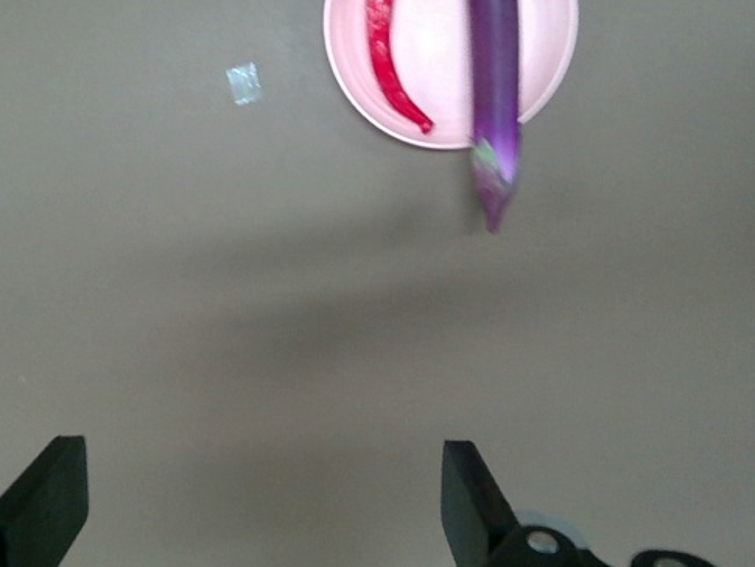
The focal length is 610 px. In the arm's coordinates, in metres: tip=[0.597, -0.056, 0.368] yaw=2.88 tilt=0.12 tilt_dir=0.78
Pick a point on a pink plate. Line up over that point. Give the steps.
Pink plate: pixel (430, 30)
Where the gripper would land: (320, 212)
Error right in the picture ~ 0.093 m
Error up in the picture ~ 0.151 m
Picture right, in the arm's axes = (cos(yaw), sin(yaw)) = (cos(2.88), sin(2.88)) = (-0.966, 0.259)
Picture up, in the arm's axes = (-sin(yaw), cos(yaw)) = (-0.259, -0.966)
Move = error right * picture right + error up * picture up = 0.093 * (-0.966, 0.259) + 0.151 * (-0.259, -0.966) = (-0.129, -0.122) m
New position = tip + move = (0.597, -0.056) + (-0.129, -0.122) = (0.468, -0.178) m
Distance to move = sqrt((-0.129)**2 + (-0.122)**2) = 0.178 m
Already lined up (within 0.02 m)? 0.178 >= 0.02, so no
